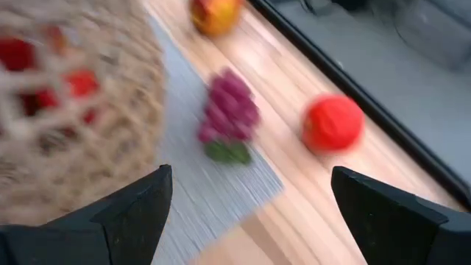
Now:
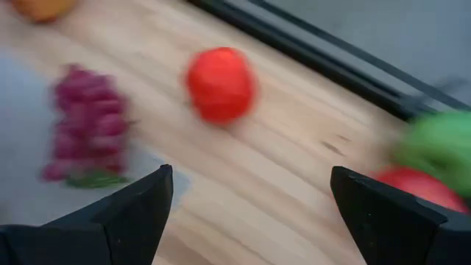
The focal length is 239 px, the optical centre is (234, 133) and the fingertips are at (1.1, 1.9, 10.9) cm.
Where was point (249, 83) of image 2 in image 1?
[359, 130]
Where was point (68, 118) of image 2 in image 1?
[222, 102]
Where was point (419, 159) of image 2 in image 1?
out of view
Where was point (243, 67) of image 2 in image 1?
[359, 117]
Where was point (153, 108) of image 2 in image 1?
[272, 128]
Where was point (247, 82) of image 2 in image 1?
[358, 129]
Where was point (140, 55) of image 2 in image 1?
[266, 82]
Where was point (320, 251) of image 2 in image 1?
out of view
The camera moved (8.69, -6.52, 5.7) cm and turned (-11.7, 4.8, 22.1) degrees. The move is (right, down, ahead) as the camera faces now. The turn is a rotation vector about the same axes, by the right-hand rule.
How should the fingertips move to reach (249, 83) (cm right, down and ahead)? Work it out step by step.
In image 1: (359, 130)
Lens distortion: small
With the camera's turn undone = (359, 130) rotated by (11.7, -4.8, -22.1) degrees = (320, 39)
Shift in x = 320 − 249 = 71 px
Pixels from centre = 320 − 234 = 86 px
Depth = (focal length × move right − pixels from centre × move ahead) ÷ shift = (239 × 8.69 − 86 × 5.7) ÷ 71 = (2076.91 − 490.2) ÷ 71 = 1586.71 ÷ 71 = 22.3 cm
Right of the camera = (x − centre x) × depth ÷ focal length = (249 − 234) × 22.3 ÷ 239 = 1.4 cm
Down from the camera = (y − centre y) × depth ÷ focal length = (83 − 133) × 22.3 ÷ 239 = -4.7 cm
Offset = (right, down, depth) − fingertips = (1.4, -4.7, 22.3) − (1.1, 1.9, 10.9) = (0.3, -6.6, 11.4) cm
If I closed now, would that point be between the fingertips? no
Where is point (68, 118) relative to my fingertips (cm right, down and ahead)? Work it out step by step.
In image 1: (222, 102)
Lens distortion: small
With the camera's turn undone = (222, 102) rotated by (11.7, -4.8, -22.1) degrees = (180, 62)
Shift in x = 180 − 68 = 112 px
Pixels from centre = 180 − 234 = -54 px
Depth = (focal length × move right − pixels from centre × move ahead) ÷ shift = (239 × 8.69 − (-54) × 5.7) ÷ 112 = (2076.91 − (-307.8)) ÷ 112 = 2384.71 ÷ 112 = 21.3 cm
Right of the camera ≈ -15.0 cm
Down from the camera ≈ -1.4 cm
Offset = (right, down, depth) − fingertips = (-15.0, -1.4, 21.3) − (1.1, 1.9, 10.9) = (-16.1, -3.3, 10.4) cm
If I closed now, would that point be between the fingertips? no
